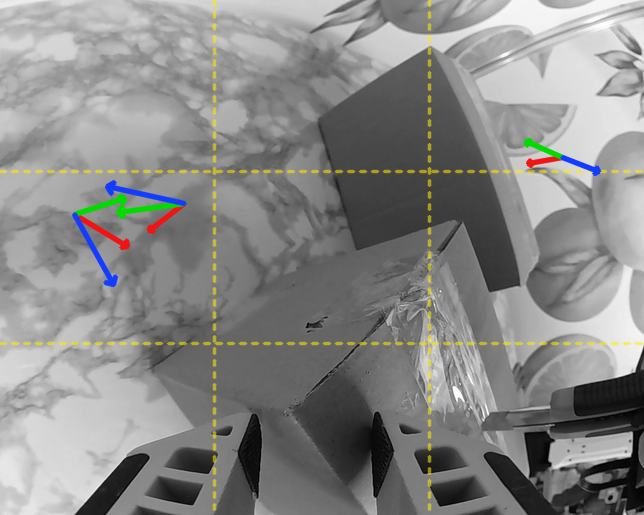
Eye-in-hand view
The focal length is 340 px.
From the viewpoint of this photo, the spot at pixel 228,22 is 31 cm away.
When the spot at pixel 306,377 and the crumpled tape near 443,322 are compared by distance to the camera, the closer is the spot at pixel 306,377.
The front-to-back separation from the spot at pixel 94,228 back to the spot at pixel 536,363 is 50 cm.
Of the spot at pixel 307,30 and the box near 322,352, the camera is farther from the spot at pixel 307,30.
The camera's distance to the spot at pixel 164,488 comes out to 6 cm.
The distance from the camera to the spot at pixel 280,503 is 15 cm.
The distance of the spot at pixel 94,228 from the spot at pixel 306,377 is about 18 cm.
